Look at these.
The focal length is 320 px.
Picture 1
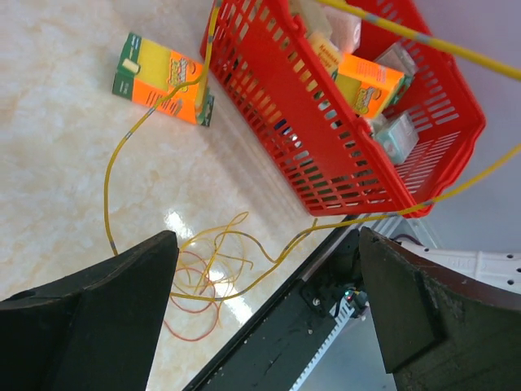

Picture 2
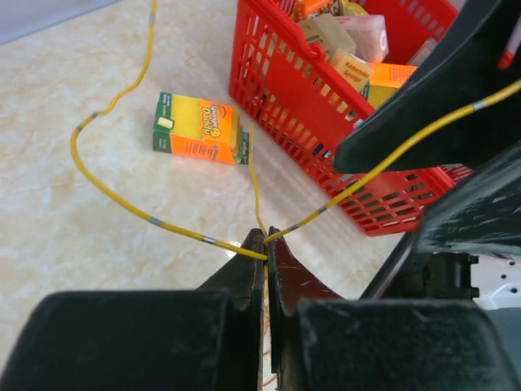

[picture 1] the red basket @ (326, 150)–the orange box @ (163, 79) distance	26.3 cm
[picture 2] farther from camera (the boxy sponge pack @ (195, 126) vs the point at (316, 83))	the boxy sponge pack @ (195, 126)
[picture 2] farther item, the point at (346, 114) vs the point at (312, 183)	the point at (312, 183)
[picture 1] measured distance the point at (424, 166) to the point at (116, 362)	56.2 cm
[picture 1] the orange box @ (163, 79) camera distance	46.7 cm
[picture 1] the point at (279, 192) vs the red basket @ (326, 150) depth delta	12.6 cm
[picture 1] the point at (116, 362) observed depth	8.8 cm
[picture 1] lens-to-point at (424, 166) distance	54.3 cm
